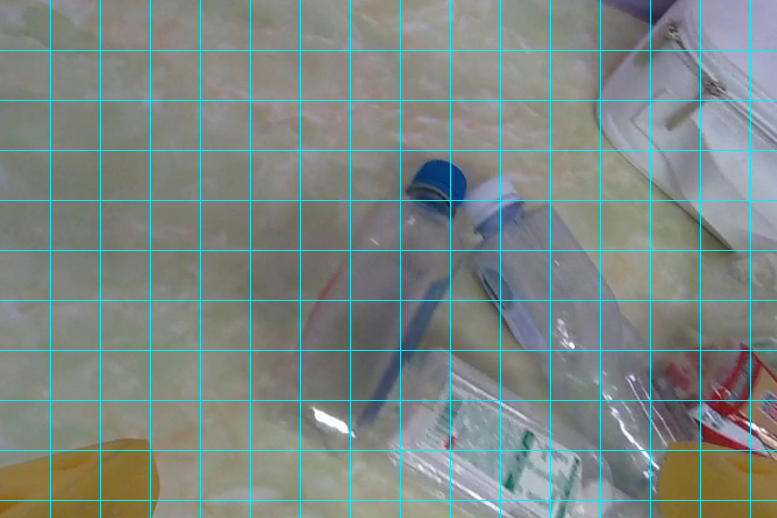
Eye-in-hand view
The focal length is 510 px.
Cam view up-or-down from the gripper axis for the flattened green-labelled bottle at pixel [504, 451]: Down.
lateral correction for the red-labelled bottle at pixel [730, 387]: Right.
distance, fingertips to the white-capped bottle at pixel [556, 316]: 0.18 m.
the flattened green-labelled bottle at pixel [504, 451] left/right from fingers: Right 0.04 m.
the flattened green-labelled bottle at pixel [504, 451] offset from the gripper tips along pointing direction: 0.08 m.
